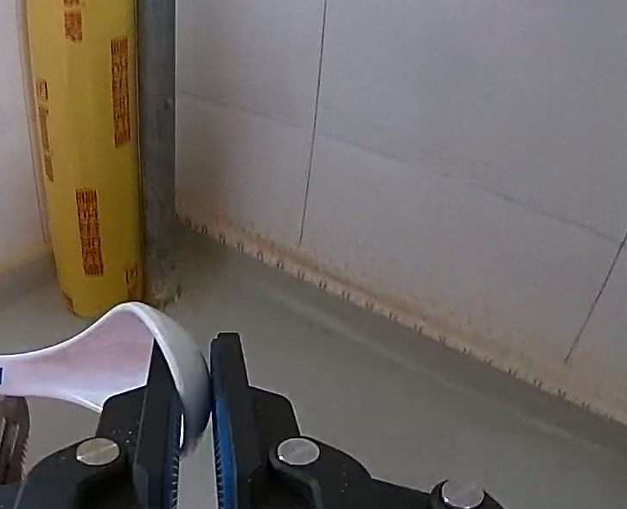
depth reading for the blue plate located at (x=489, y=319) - Not in frame
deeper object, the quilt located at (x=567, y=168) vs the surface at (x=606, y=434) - Not visible
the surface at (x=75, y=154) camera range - 15.8 inches
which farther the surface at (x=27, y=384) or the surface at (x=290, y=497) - The surface at (x=27, y=384)
